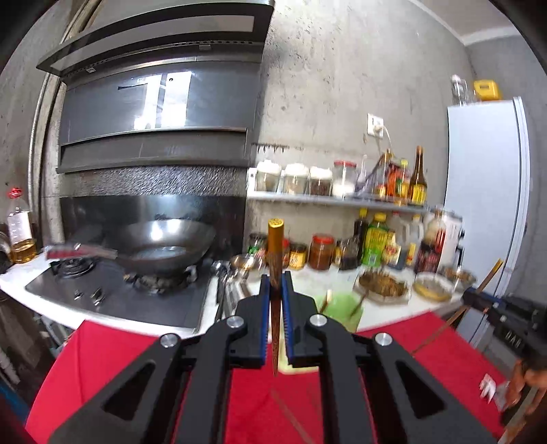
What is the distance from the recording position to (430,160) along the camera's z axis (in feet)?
2.76

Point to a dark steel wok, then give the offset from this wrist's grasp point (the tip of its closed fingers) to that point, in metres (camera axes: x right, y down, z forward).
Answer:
(164,249), offset (-0.375, 0.034, 0.531)

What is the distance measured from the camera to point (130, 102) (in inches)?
21.08

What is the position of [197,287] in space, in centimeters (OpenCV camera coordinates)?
(-22.5, 17.3, 58.8)

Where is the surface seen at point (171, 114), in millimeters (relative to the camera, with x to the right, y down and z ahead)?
(-352, -402, 588)

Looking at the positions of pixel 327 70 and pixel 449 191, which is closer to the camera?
pixel 327 70

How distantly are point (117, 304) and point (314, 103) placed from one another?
0.94m

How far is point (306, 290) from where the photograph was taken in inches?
25.95

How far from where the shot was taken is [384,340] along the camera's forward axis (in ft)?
0.20

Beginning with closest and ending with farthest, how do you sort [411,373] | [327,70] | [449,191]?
1. [411,373]
2. [327,70]
3. [449,191]

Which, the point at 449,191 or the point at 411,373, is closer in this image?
the point at 411,373

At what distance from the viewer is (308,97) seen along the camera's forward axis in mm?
692

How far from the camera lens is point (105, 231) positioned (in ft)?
2.30

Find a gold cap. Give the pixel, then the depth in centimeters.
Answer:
[275, 246], 10.0 centimeters

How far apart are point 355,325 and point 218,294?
400mm

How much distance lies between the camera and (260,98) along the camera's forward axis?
672 millimetres

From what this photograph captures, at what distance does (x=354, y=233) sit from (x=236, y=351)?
0.86m

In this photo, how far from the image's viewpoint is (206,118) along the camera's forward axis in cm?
61.7

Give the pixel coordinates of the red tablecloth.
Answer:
(103, 355)

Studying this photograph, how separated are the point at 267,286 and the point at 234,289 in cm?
55.0
